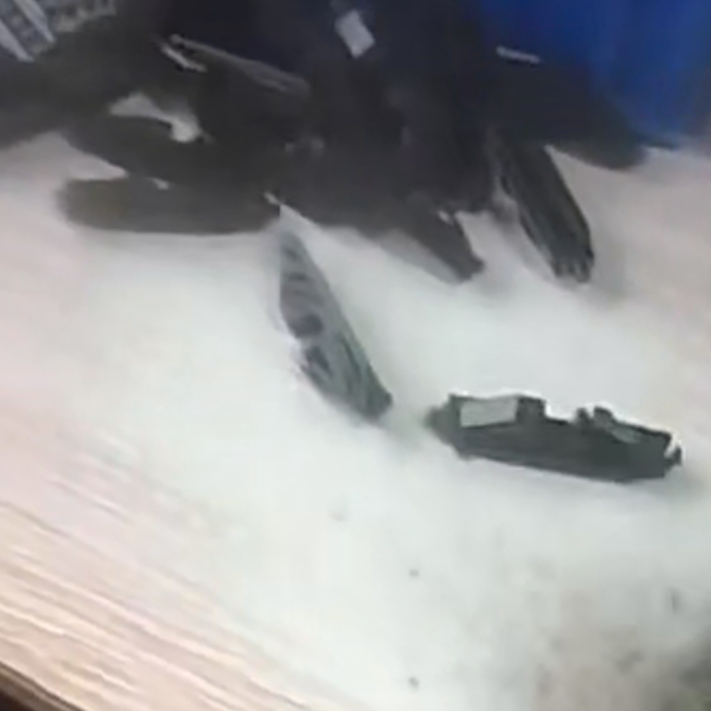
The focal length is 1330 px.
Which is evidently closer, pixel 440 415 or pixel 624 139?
pixel 440 415

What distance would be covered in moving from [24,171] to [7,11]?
6.4cm

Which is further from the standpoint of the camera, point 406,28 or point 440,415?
point 406,28

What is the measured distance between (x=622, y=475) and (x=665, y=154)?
0.483 feet

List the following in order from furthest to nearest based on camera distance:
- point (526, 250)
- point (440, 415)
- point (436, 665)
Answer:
point (526, 250), point (440, 415), point (436, 665)

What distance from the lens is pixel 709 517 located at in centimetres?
44.0

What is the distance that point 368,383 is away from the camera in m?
0.455

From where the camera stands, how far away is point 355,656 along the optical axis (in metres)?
0.413

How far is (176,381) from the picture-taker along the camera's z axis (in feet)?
1.532

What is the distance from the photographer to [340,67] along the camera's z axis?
1.692ft

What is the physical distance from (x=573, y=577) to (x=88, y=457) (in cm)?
16.5

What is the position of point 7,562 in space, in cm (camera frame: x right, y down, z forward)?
(-11.1, 6.6, 42.5)

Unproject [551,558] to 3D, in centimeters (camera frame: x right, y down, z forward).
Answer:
(6.3, 6.5, 43.3)

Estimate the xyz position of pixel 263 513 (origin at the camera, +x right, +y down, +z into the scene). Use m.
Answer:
(-0.030, 0.052, 0.439)

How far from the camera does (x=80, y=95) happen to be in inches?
20.71

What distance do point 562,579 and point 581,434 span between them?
0.162ft

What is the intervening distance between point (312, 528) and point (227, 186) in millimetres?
146

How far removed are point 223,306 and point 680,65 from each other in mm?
197

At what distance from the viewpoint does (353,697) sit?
405 mm

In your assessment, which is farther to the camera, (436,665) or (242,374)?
(242,374)

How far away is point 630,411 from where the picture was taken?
1.508 ft

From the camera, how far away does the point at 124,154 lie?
1.704 feet

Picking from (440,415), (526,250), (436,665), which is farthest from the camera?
(526,250)
